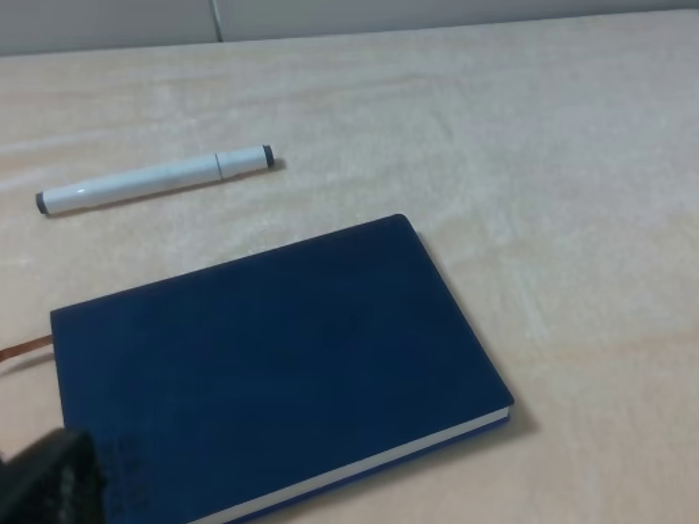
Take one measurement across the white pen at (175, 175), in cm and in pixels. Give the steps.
Real size ~ 14.8 cm
Edge pixels: (36, 204), (272, 155)
Size in the image = sqrt((272 - 36)**2 + (204 - 155)**2) = 241 px
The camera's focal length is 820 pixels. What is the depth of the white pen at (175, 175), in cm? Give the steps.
Depth = focal length * real size / size in the image = 820 * 14.8 / 241 = 50.4 cm
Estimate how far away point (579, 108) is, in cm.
58.5
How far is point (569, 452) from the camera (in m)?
0.41
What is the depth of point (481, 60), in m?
0.62
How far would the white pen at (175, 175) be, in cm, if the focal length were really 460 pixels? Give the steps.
Depth = focal length * real size / size in the image = 460 * 14.8 / 241 = 28.2 cm
